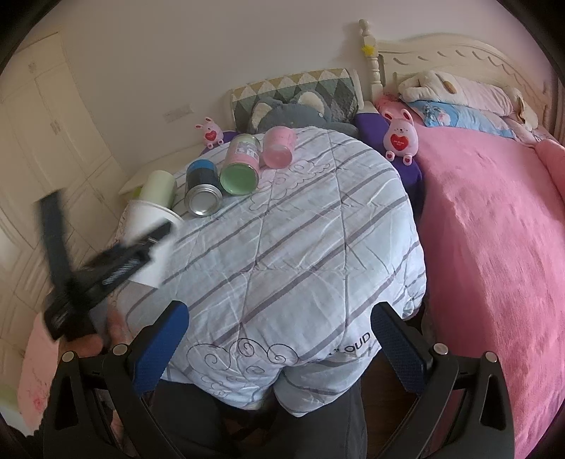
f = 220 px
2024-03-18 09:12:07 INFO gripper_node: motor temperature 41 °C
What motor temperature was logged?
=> 41 °C
what's the real distance the surface at 429,123 to the striped grey quilt @ 300,247
In cm, please.
=> Best guess: 91.4 centimetres.
Tell me the distance between the camera and the striped grey quilt @ 300,247. In cm, please.
=> Looks like 25.7 centimetres.
I wonder if the surface at 218,326 is further away from the camera than the surface at 398,124. True or false?
=> False.
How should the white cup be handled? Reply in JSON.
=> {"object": "white cup", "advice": "Grip it gently by the sides, keep it steady and lower it slowly onto the soft quilt so it doesn't tip."}
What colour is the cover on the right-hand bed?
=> Pink
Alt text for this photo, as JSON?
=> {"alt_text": "A gripper holding a white cup beside several upturned cups on a striped quilt, with a pink-covered bed to the right"}
